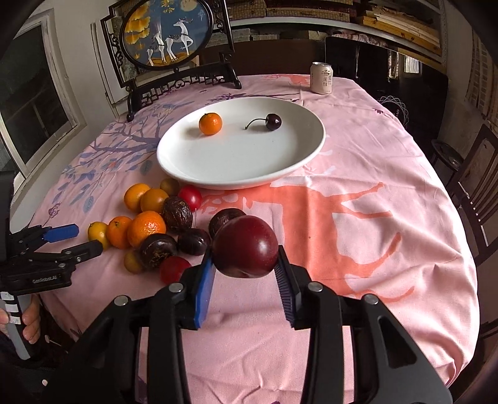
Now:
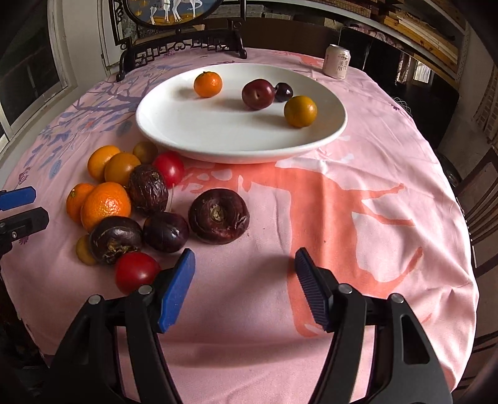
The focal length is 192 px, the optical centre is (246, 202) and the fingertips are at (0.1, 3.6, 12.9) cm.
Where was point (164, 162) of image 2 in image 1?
[186, 193]
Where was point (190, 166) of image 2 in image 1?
[205, 194]
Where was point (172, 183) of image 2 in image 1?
[194, 208]
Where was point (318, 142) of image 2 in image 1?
[301, 162]
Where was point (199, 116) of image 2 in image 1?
[207, 152]
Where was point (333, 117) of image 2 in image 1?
[314, 138]
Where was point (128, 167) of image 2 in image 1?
[159, 199]
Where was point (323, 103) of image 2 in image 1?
[306, 127]
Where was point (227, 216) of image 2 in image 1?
[236, 227]
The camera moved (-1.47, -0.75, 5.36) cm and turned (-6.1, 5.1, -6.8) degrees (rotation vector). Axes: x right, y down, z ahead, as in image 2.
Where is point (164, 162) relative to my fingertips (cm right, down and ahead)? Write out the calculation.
Match in image 1: (186, 193)
Lens distortion: small
Corrected for the turn = (186, 193) rotated by (6.1, -5.1, 6.8) degrees = (169, 163)
Shift in x = 169 - 164 = 5 px, too small to triangulate
Depth ~ 13.9 cm
Right of the camera ~ -6.5 cm
Down from the camera ~ -3.2 cm
Offset = (right, down, depth) - fingertips = (-6.5, -3.2, 13.9) - (0.1, 3.6, 12.9) = (-6.6, -6.8, 1.0) cm
Is that point where the fingertips would close? no
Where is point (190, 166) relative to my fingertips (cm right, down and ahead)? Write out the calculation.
Match in image 1: (205, 194)
Lens distortion: small
Corrected for the turn = (205, 194) rotated by (6.1, -5.1, 6.8) degrees = (189, 167)
Shift in x = 189 - 190 = -1 px, too small to triangulate
Depth ~ 16.9 cm
Right of the camera ~ -5.2 cm
Down from the camera ~ -3.4 cm
Offset = (right, down, depth) - fingertips = (-5.2, -3.4, 16.9) - (0.1, 3.6, 12.9) = (-5.3, -7.0, 4.0) cm
Is that point where the fingertips would close? no
